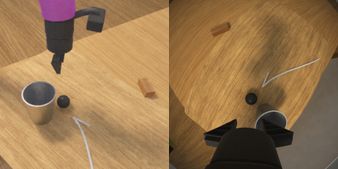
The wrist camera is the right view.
The block at (219, 29) lies at roughly 241 millimetres from the camera.
In the comparison between the ball at (251, 98) and the cup at (270, 116), the closer to the camera is the ball.
The camera's distance to the point at (272, 93) comes out to 293 millimetres.
The depth of the point at (236, 104) is 290 millimetres.
From the lens, the point at (210, 101) is about 284 millimetres away.
The point at (234, 72) is at a depth of 281 millimetres.
The cup at (270, 116) and the ball at (251, 98) sit about 110 millimetres from each other.
Of the point at (304, 145) and the point at (242, 97), the camera is closer to the point at (242, 97).
